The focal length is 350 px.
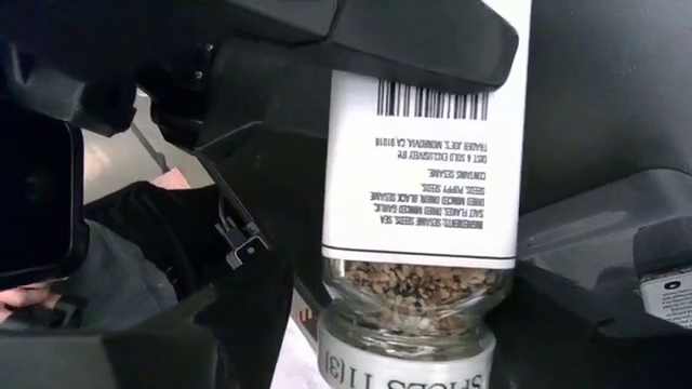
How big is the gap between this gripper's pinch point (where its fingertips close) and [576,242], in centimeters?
14.2

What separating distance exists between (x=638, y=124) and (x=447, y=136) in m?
0.221

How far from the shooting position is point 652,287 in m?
0.226

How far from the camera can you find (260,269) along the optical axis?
0.085 metres

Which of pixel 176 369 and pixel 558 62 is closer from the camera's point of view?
pixel 176 369

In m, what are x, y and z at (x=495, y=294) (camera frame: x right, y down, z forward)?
(0.031, 0.022, 0.075)

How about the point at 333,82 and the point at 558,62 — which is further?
the point at 558,62

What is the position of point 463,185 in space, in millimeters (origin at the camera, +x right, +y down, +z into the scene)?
(23, -2, 73)

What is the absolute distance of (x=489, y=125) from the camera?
73mm

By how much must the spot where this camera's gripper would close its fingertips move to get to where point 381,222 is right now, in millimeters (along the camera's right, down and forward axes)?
(-4, -13, -35)

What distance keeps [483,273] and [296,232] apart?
1.253 feet

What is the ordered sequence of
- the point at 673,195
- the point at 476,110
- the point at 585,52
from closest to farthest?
the point at 476,110, the point at 673,195, the point at 585,52

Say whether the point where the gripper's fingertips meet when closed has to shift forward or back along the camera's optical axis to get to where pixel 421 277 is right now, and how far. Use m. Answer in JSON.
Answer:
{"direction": "back", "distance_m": 0.035}

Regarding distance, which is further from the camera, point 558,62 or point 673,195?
point 558,62

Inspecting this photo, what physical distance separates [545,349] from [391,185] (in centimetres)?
4.5

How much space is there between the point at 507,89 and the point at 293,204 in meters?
0.367

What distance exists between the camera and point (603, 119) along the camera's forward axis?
0.228 m

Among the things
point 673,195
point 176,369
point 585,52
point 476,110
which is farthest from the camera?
point 585,52

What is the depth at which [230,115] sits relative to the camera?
0.113m

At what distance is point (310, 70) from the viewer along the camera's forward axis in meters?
0.106

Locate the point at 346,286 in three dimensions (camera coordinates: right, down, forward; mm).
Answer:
(-1, 20, 76)

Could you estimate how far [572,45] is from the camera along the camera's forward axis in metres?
0.221

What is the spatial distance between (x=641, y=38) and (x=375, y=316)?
23.9 cm

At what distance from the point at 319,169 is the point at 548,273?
0.313 metres

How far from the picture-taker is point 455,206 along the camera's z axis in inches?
2.88

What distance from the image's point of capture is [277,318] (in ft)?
0.292

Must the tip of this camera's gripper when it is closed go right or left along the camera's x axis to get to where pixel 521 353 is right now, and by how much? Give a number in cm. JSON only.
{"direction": "right", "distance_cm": 2.7}
